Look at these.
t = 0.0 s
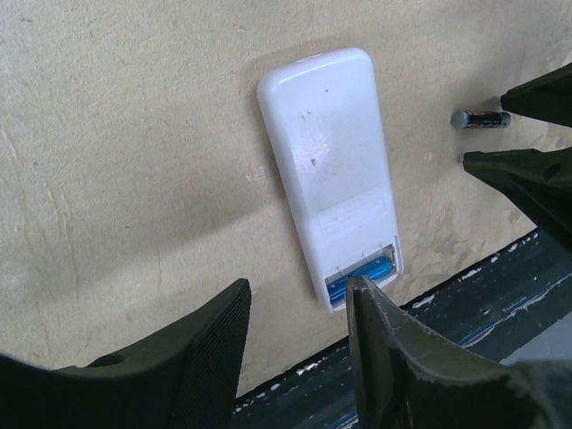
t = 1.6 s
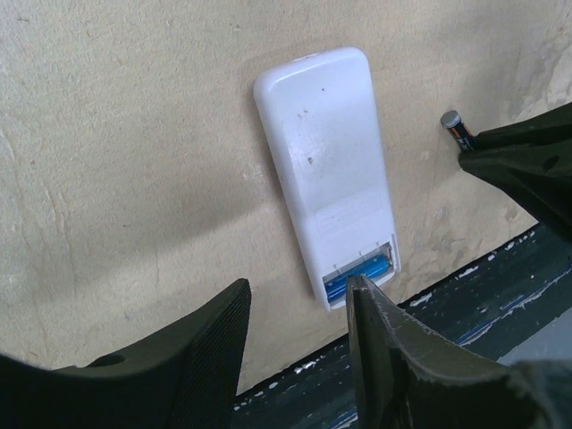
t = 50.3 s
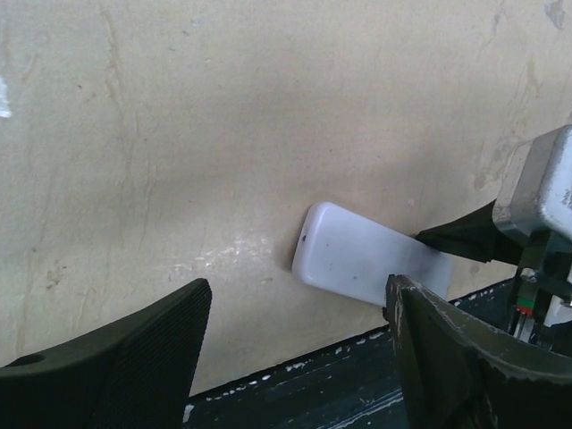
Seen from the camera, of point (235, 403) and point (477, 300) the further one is point (477, 300).
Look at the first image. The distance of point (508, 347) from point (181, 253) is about 0.294 meters.
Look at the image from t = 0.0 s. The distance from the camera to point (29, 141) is 0.146 meters.
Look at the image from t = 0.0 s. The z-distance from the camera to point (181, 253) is 0.182 meters.
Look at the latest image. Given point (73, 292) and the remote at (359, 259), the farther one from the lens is the remote at (359, 259).
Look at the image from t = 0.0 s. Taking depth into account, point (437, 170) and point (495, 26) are 0.087 meters apart.
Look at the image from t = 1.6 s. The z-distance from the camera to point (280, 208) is 0.196 meters.
